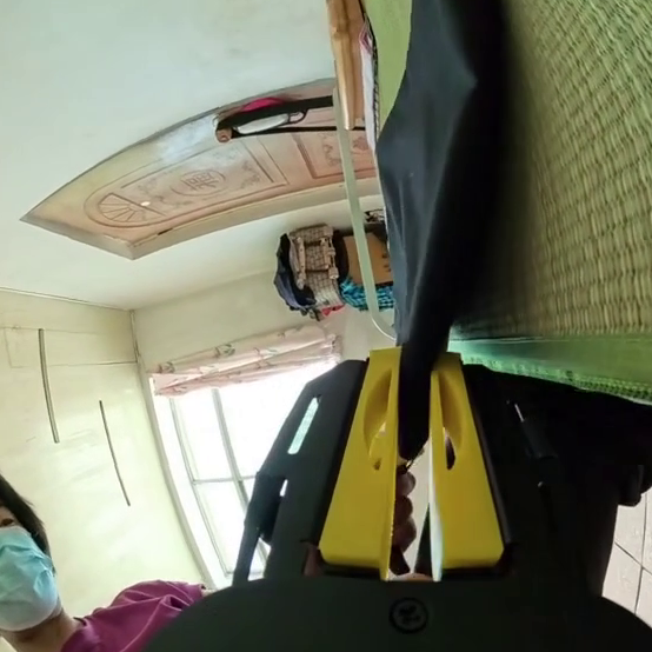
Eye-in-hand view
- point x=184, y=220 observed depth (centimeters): 244
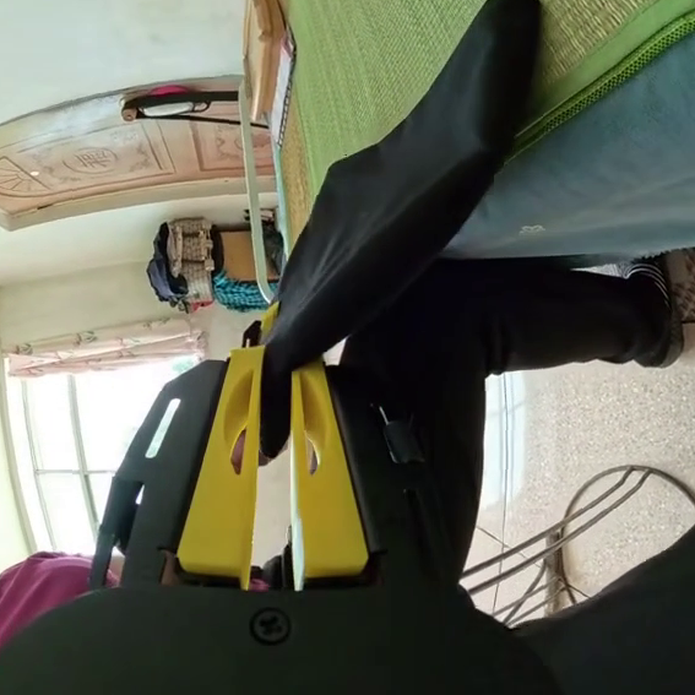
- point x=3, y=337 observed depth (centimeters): 256
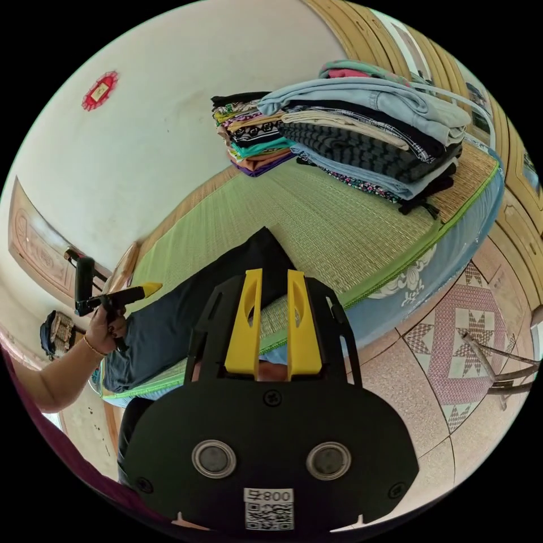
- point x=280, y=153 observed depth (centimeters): 70
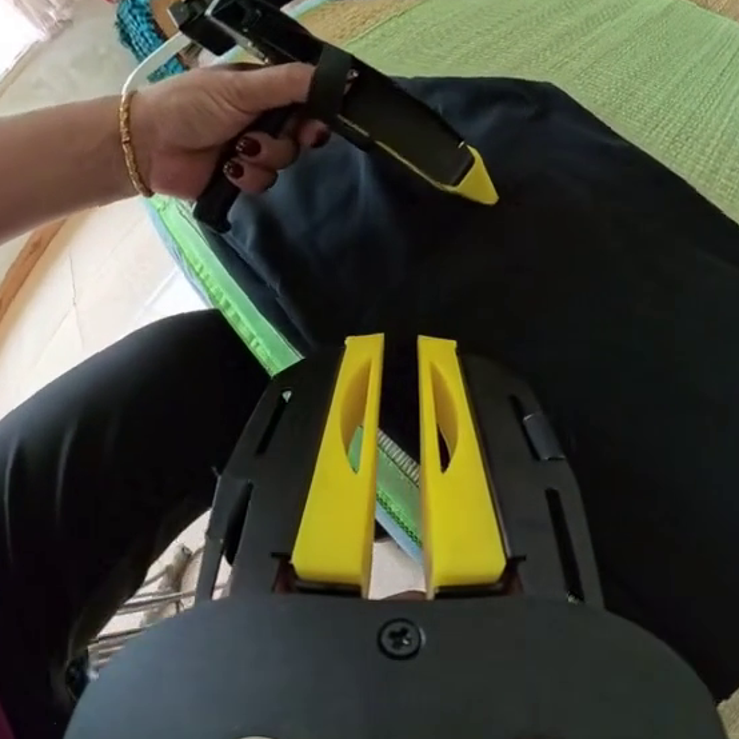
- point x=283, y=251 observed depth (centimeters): 30
